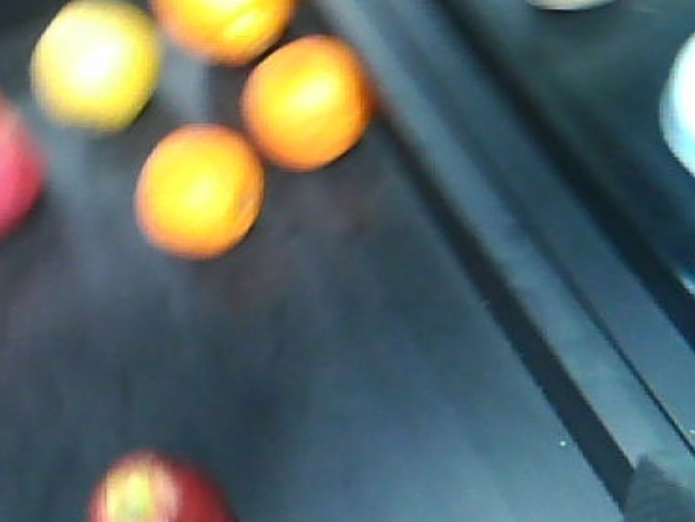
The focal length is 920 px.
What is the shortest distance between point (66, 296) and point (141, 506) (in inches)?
8.60

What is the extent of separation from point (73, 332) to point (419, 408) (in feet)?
0.76

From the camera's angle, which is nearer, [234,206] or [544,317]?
[544,317]

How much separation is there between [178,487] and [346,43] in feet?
0.96

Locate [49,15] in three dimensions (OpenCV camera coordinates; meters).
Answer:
(-0.242, -0.198, 0.745)

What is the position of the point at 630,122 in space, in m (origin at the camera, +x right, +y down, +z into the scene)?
(0.169, -0.083, 0.572)

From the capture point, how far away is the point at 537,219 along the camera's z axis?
0.47 metres

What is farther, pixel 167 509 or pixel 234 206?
pixel 234 206

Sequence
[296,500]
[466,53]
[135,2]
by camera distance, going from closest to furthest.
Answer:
1. [296,500]
2. [466,53]
3. [135,2]

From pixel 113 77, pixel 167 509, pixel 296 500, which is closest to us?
pixel 167 509

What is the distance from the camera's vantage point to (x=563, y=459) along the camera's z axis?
1.530 feet

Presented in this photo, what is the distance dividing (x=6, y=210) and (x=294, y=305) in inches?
8.17

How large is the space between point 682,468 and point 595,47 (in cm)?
53.3

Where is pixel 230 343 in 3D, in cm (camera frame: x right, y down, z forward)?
(-6.9, 4.9, 54.6)

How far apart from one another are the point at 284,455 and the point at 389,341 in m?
0.09

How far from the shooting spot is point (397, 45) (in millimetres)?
555

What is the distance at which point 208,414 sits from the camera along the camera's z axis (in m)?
0.52

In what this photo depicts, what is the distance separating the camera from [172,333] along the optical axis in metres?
0.56

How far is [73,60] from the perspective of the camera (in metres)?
0.61

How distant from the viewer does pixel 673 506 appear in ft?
0.34

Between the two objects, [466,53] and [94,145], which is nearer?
[466,53]

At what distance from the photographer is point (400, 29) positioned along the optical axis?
1.841 feet

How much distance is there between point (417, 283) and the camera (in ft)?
1.77
